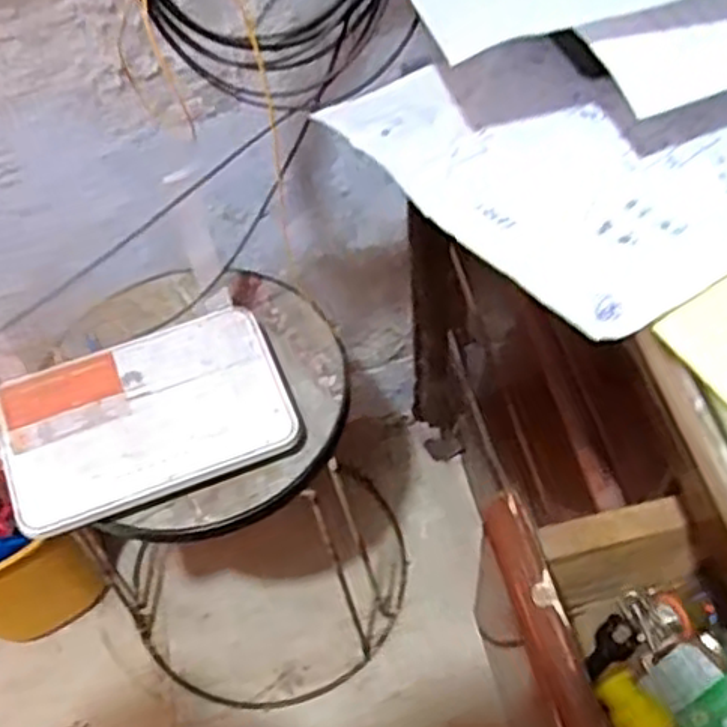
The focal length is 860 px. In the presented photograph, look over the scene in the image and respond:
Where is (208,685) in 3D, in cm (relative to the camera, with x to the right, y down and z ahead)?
(-18.6, 38.8, 100.2)

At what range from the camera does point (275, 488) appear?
0.693m

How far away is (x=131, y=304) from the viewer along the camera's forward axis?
0.821m

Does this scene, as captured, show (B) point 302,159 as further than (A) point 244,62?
Yes

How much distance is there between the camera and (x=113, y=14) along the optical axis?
66.9 cm

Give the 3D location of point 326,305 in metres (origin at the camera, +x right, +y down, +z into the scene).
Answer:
(-0.041, -0.062, 0.972)

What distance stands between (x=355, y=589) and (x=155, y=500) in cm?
42.1

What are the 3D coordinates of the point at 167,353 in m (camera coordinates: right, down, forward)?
(-0.166, -0.006, 0.733)

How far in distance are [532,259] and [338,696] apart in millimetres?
789

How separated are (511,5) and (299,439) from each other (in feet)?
1.405

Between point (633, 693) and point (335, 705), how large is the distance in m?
0.675

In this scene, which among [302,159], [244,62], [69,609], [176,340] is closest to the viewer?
[244,62]

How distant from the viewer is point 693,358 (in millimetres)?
313

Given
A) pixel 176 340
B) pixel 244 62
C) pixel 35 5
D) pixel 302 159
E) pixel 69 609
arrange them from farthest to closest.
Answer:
1. pixel 69 609
2. pixel 302 159
3. pixel 176 340
4. pixel 35 5
5. pixel 244 62

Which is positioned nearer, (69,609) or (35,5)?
(35,5)

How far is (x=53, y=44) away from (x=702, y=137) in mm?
504

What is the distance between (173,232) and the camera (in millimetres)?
848

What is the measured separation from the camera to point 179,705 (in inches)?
39.01

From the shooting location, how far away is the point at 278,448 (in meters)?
0.698

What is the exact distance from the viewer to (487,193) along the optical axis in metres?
0.366

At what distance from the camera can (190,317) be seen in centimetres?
74.5

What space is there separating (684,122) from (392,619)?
0.785m

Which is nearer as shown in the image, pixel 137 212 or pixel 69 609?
pixel 137 212
